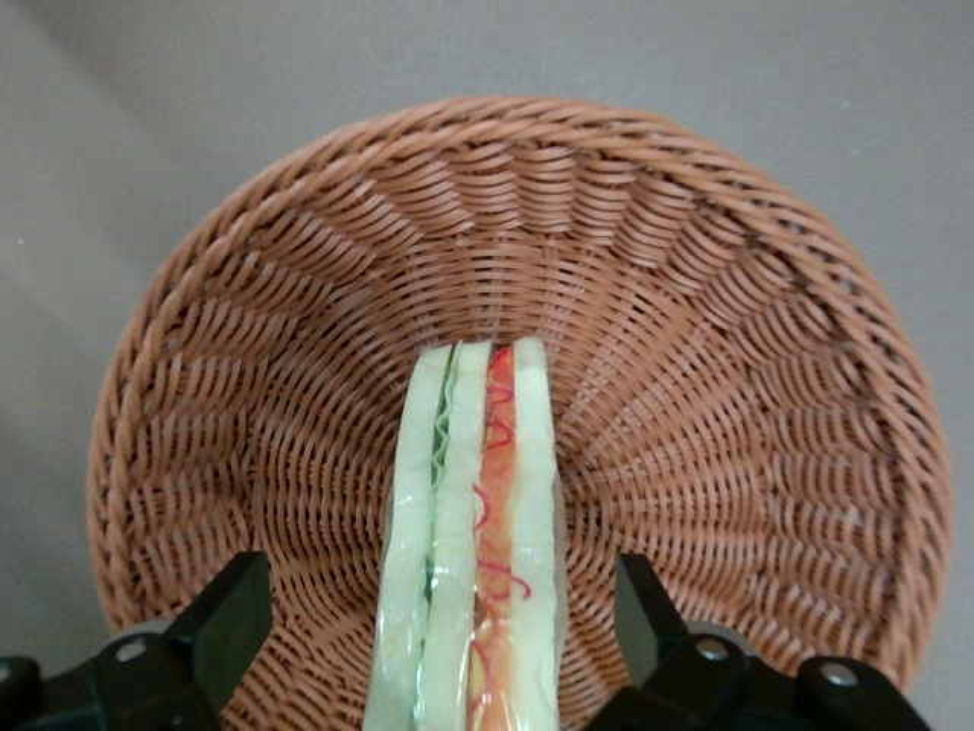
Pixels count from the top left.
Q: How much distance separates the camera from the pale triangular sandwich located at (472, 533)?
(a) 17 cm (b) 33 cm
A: (a) 17 cm
